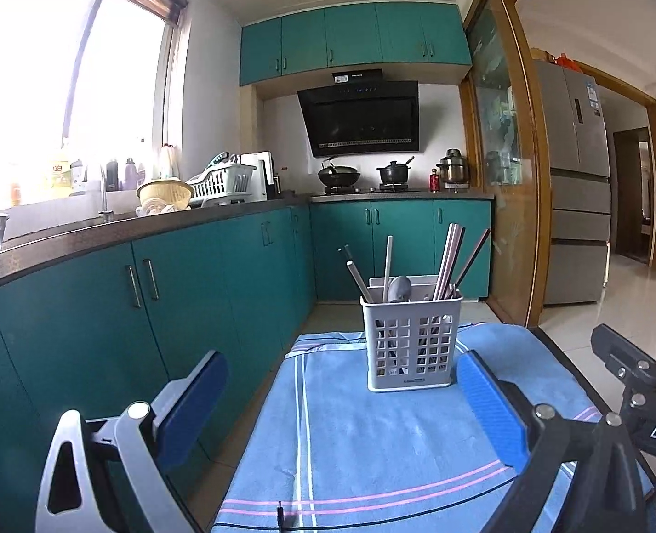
Operator: How far from the camera would you say the spot at <439, 389> is?
Robot: ~1.3 ft
Operator: How far away from the viewer does the spot at <301, 48> sit?
Robot: ~5.6 ft
Operator: Please tell me the depth of the spot at <339, 87> as seen from the camera.
Robot: ~5.9 ft
Operator: Determine whether the spot at <286, 411> is positioned farther from the camera than the spot at <276, 85>.
Robot: no
Operator: The spot at <470, 244> closer than 10 ft to the lens?
Robot: yes
Operator: How much distance separates the camera from the spot at <506, 351>?
Robot: ~1.5 ft
Operator: How far would I have to move to get from the spot at <506, 351> to the spot at <339, 87> in a straight line?
Robot: ~6.7 ft
